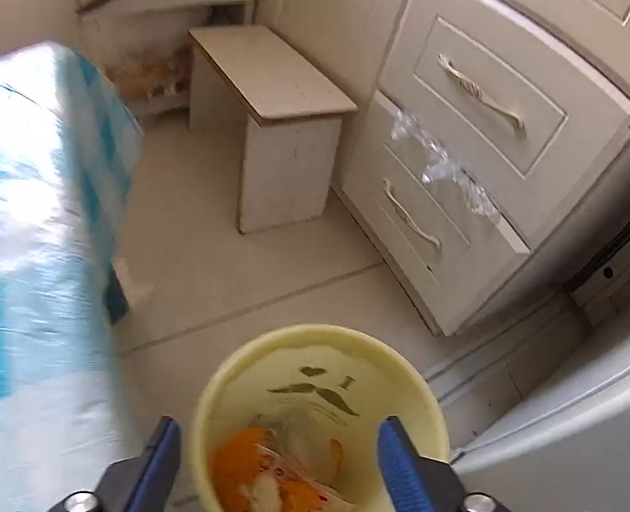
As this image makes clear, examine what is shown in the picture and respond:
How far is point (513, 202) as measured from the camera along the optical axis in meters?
0.430

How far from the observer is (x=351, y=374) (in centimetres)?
39.0

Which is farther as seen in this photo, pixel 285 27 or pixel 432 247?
pixel 285 27

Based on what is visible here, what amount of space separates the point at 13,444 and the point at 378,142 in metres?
0.599

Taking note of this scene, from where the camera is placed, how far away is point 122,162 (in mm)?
480

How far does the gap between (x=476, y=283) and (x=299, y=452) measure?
1.063 feet

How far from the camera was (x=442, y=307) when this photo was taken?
58.6cm

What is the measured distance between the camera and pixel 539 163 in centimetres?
38.3

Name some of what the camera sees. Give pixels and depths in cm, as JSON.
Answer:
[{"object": "collected trash", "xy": [273, 485], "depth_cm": 37.6}, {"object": "dark motif", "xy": [325, 397], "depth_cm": 44.3}, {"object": "floor", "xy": [253, 290], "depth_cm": 66.1}, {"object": "small white stool", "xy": [273, 114], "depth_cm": 54.5}]

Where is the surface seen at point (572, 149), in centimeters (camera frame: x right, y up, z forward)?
(26.4, 11.9, 34.1)

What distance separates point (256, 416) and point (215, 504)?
225 mm

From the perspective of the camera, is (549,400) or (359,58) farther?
(359,58)

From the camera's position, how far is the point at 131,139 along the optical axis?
1.658ft

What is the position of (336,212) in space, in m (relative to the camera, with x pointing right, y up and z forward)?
(0.044, 0.090, 0.815)

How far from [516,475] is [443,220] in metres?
0.335

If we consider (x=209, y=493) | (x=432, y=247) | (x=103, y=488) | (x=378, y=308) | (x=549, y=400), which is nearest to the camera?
(x=103, y=488)

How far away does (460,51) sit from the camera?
16.68 inches

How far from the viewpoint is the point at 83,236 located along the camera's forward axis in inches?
6.52
